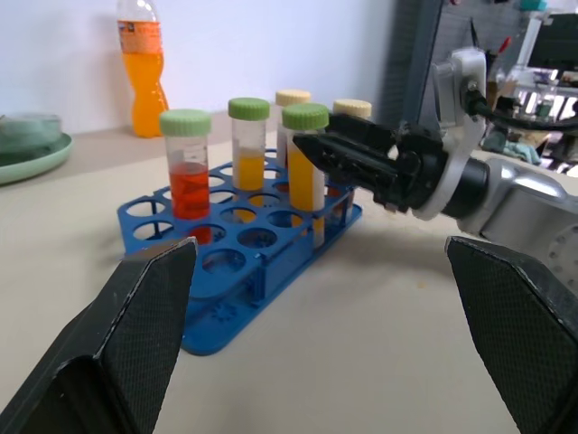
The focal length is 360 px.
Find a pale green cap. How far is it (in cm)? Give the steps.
Pixel: (305, 117)
Edge pixels: (282, 117), (328, 117)
Span in the image = 328 - 282 = 46 px
Actual span ~ 3.2 cm
Depth = focal length * actual span / span in the image = 360 * 3.2 / 46 = 25.0 cm
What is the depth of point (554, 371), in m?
0.06
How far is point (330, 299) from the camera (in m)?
0.26
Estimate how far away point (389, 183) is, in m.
0.24
